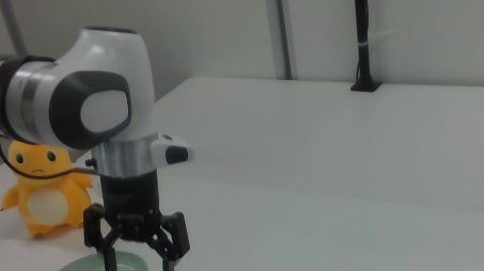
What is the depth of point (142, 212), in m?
0.88
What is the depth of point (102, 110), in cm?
73.6
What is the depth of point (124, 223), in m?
0.89
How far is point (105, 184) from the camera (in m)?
0.85
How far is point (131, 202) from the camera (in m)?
0.85
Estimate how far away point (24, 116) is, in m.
0.73
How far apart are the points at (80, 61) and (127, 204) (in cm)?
19.9
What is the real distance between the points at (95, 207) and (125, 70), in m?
0.22
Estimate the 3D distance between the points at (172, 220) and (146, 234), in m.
0.04
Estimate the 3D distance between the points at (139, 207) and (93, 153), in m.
0.09
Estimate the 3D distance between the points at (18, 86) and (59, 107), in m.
0.06
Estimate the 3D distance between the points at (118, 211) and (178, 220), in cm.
8.2
